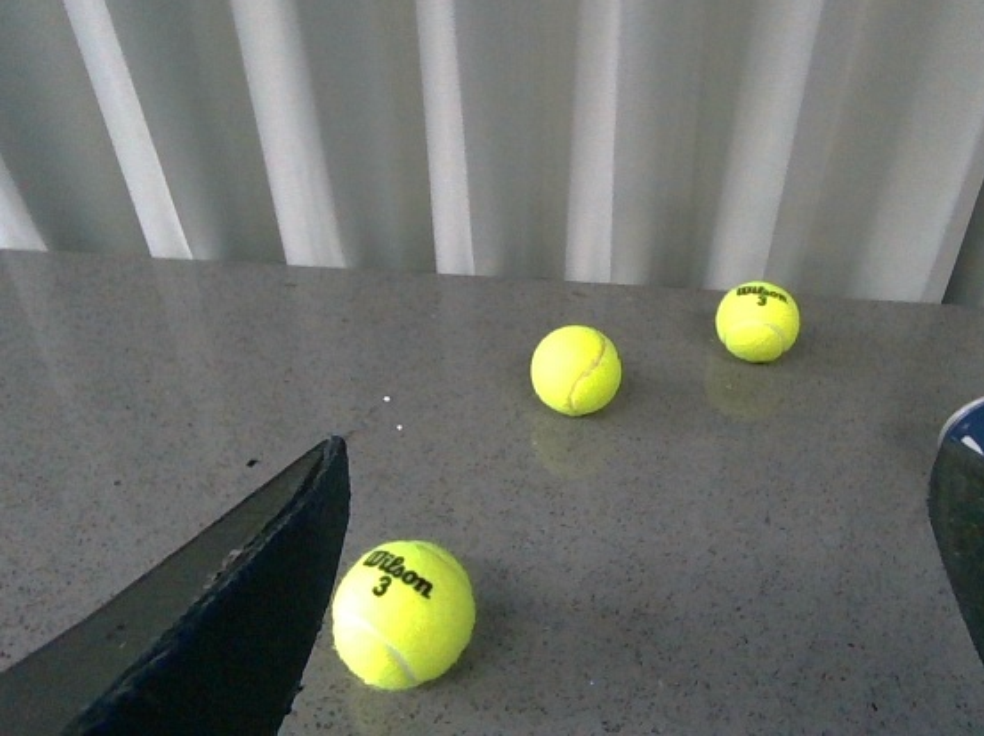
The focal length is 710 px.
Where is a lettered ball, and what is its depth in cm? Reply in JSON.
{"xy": [757, 317], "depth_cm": 58.1}
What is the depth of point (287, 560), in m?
0.081
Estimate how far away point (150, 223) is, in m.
0.703
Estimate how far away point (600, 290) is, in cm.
71.3
